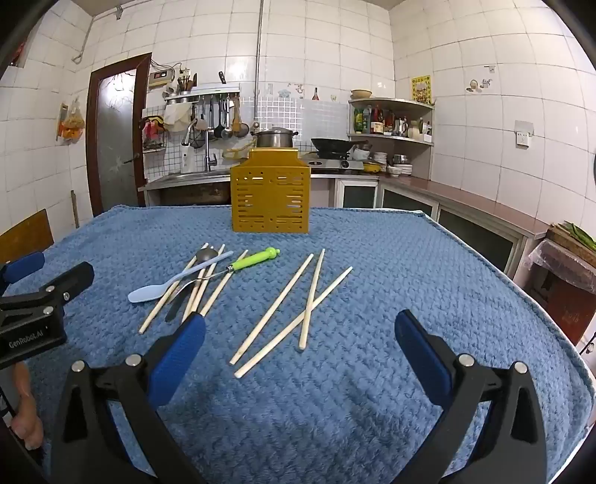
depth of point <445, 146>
138.7cm
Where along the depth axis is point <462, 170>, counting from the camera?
128.7cm
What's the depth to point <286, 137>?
136.7cm
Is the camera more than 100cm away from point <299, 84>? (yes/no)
Yes
